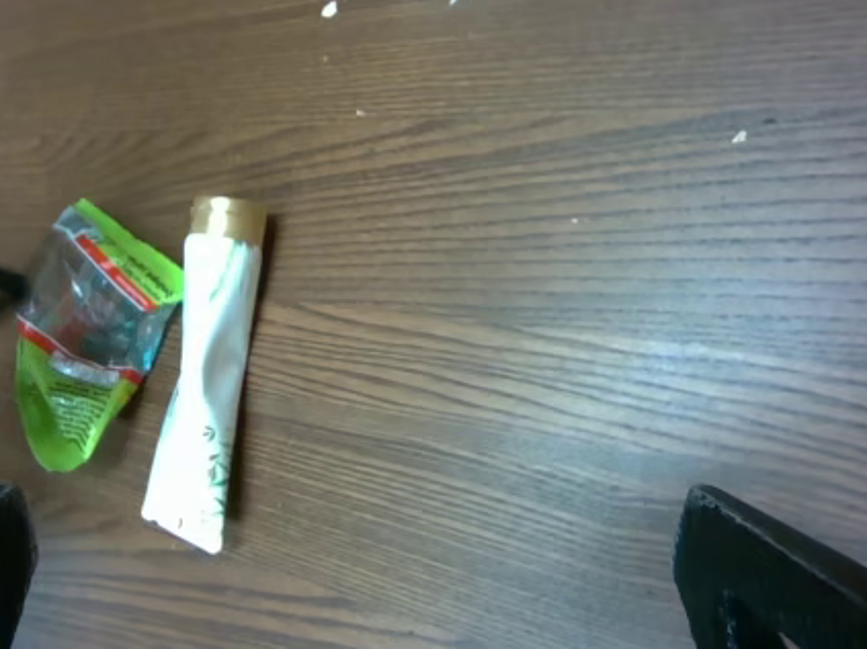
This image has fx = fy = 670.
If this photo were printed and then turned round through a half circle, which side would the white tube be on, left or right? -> right
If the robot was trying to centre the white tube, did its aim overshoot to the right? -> yes
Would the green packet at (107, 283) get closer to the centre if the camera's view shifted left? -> yes
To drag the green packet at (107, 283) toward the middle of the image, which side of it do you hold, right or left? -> right
